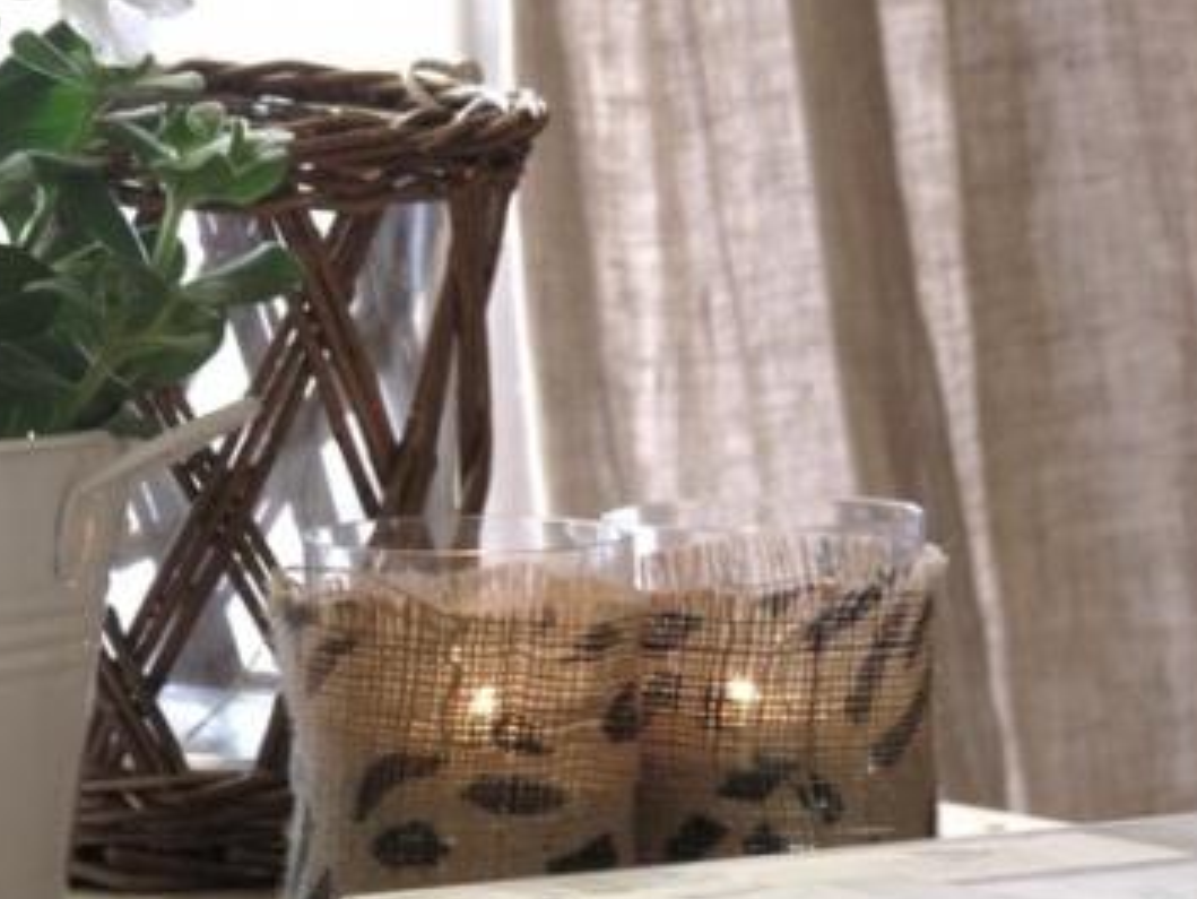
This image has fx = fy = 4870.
In this picture, how far from the camera is the wicker basket? [metres] Digits only.
1.45
Give an estimate of the distance between the wicker basket at (354, 408) and the glass candle holder at (456, 703). [metres] Digits only.
0.15
What's the camera depth reading for the glass candle holder at (456, 703)? [metres] Digits only.
1.32
Distance from camera to the point at (781, 724): does it exceed 0.8 meters? Answer yes or no.
yes
Is it more than 0.9 meters from the camera to the point at (157, 344)? Answer yes or no.
yes
